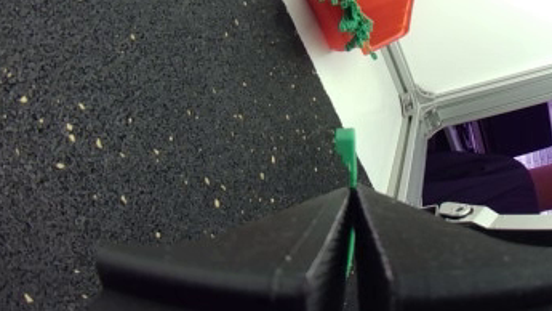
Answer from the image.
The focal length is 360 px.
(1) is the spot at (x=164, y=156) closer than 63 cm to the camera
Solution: yes
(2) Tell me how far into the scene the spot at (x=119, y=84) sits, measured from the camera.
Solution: Approximately 23.2 cm.
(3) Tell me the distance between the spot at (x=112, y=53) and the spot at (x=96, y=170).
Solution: ~8.0 cm
